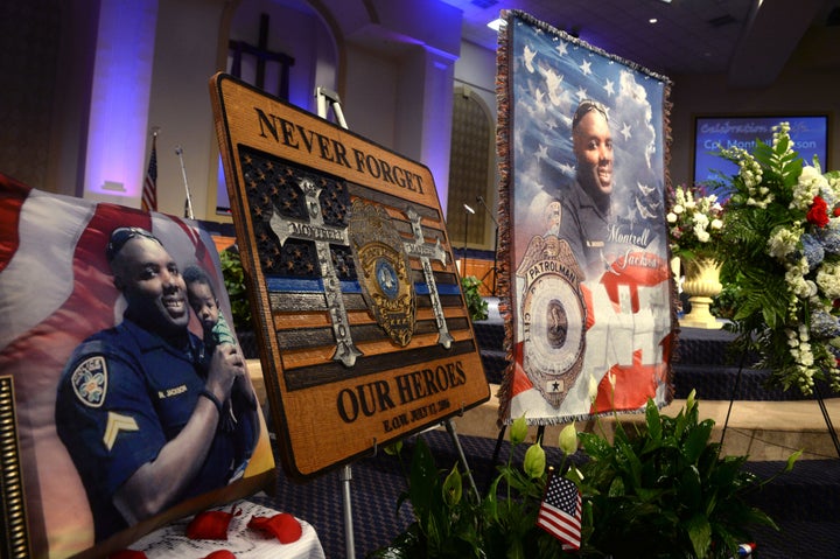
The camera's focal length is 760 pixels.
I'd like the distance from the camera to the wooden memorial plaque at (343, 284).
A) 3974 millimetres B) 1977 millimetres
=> B
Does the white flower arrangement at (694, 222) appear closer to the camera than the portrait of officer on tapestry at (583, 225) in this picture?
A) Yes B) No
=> B
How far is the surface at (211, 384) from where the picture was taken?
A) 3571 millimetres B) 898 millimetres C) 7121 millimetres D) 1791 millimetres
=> D
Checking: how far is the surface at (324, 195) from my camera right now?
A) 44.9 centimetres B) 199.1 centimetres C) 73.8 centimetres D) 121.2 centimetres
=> B
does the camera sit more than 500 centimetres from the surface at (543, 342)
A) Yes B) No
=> B
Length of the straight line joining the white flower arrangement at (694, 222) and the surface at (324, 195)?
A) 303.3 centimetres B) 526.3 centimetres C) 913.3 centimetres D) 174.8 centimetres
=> A
